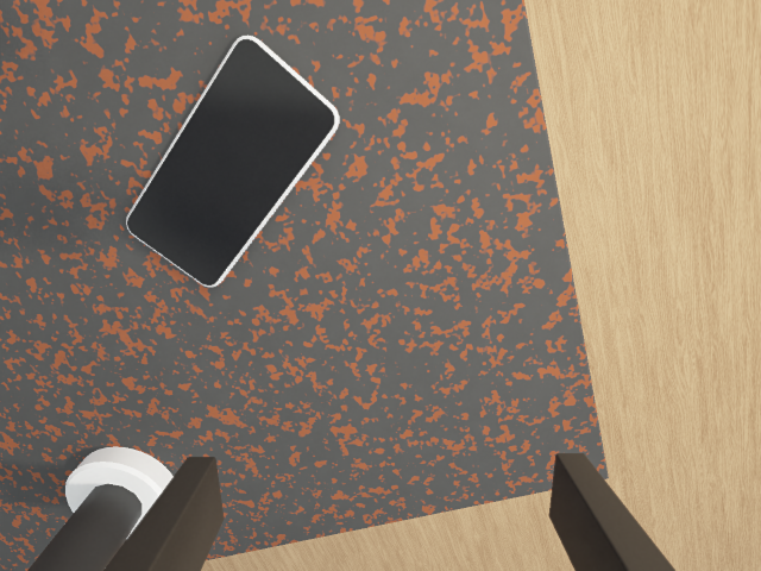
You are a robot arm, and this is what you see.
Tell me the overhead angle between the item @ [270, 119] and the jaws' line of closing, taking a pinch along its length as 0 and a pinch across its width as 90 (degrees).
49
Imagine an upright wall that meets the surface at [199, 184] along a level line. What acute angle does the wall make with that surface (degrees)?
90
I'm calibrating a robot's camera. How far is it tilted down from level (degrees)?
68
